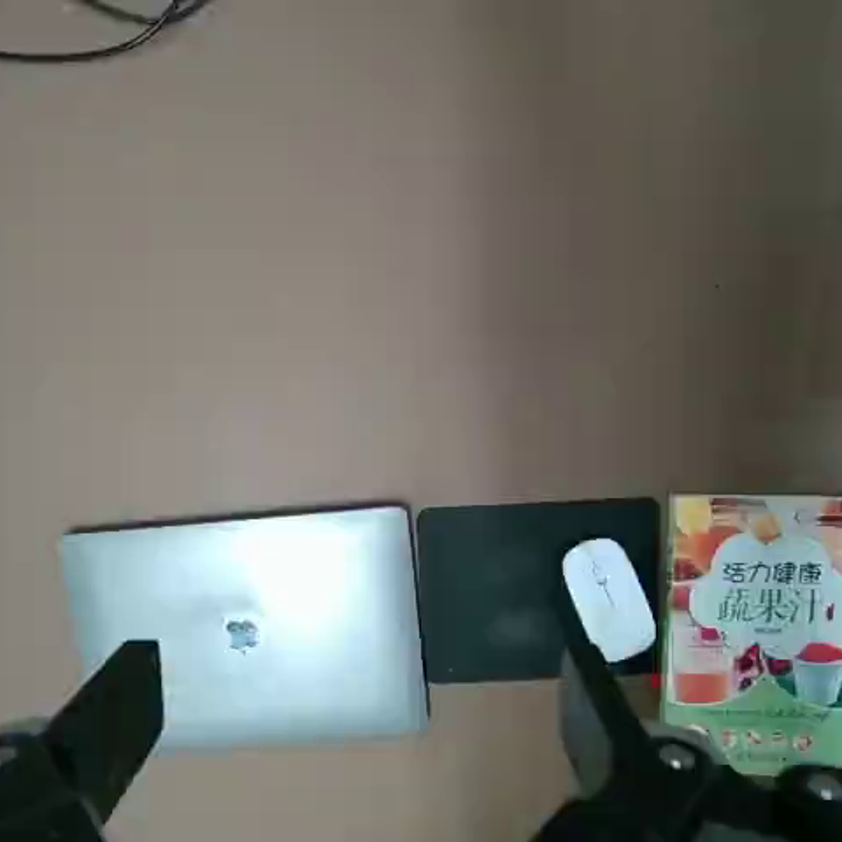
Q1. Pushed sideways the short way to the frame's border, which border does the silver laptop hit, right or left?
A1. Left

Q2. Looking at a transparency of this image from the side where it reads correctly, is the silver laptop to the right or left?
A2. Left

